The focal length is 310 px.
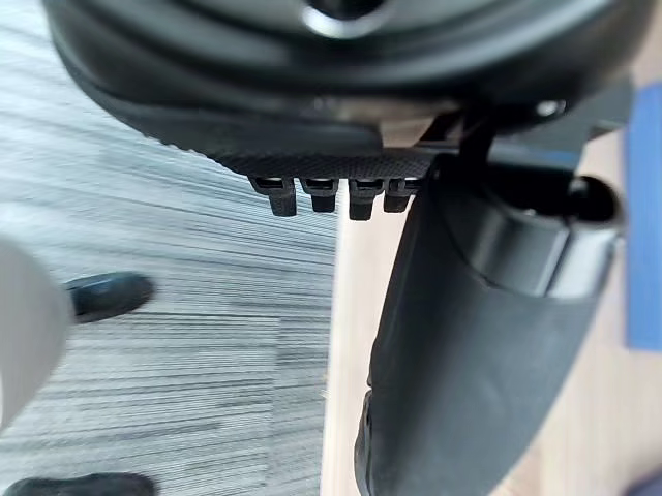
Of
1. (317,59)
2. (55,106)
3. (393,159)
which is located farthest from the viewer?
(55,106)

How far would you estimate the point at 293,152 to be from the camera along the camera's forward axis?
0.213 feet

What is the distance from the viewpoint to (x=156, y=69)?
0.143ft

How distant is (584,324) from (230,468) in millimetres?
675

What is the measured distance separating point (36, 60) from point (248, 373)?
61.3 cm

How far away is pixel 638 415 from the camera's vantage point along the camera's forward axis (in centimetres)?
33.0

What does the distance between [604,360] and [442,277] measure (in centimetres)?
35.9

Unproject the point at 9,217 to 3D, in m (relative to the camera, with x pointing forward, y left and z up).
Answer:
(0.438, 0.485, 0.064)

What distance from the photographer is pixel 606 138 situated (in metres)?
0.34

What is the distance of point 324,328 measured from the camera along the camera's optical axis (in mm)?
673

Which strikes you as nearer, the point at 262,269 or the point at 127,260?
the point at 127,260

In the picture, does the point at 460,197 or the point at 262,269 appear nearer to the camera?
the point at 460,197

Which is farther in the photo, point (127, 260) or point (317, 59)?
point (127, 260)

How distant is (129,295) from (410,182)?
0.54 metres

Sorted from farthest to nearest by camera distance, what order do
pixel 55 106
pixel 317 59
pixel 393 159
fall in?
pixel 55 106
pixel 393 159
pixel 317 59

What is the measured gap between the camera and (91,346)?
1.563 feet

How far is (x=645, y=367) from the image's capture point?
0.35 m

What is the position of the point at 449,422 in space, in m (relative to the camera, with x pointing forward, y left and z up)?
(0.055, -0.019, -0.028)

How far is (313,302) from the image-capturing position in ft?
2.18

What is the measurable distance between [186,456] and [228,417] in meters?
0.08

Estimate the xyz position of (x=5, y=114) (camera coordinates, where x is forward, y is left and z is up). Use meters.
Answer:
(0.439, 0.500, 0.218)

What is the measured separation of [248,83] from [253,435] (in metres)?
0.67

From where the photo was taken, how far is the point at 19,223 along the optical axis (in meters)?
0.44
